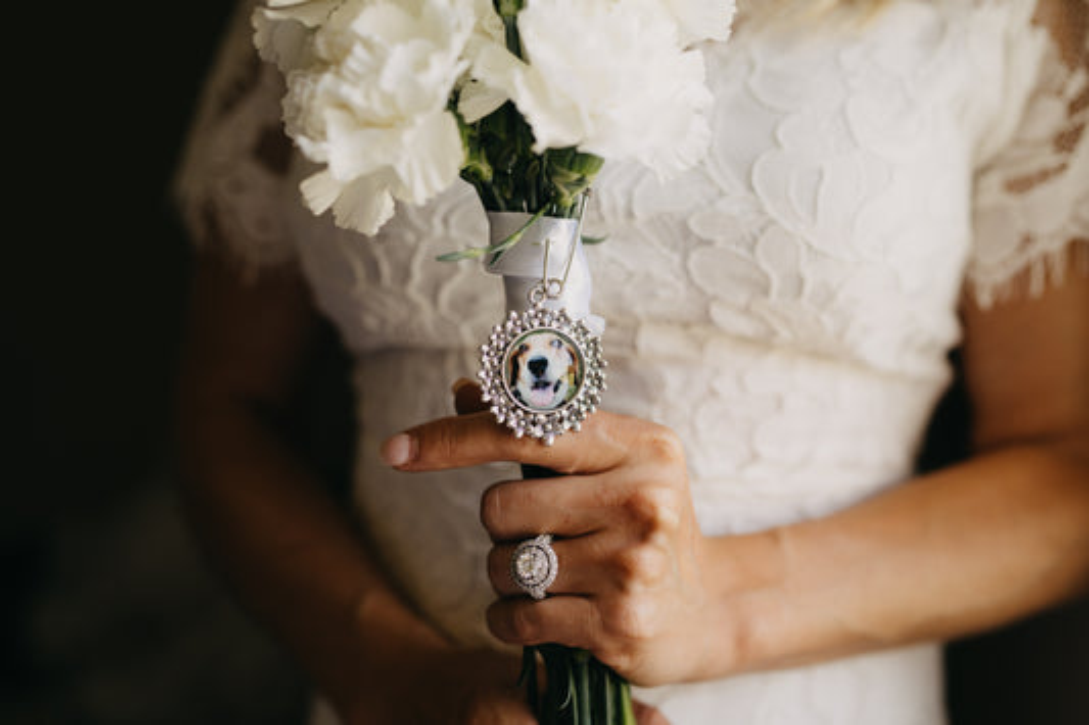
Edge to edge, the white ribbon wrap at (534, 262) spans 2.8 cm.
The distance from the camera to the diamond ring at (534, 566) is 35.2 cm.
The width across the diamond ring at (534, 566) works out to 1.7 cm.
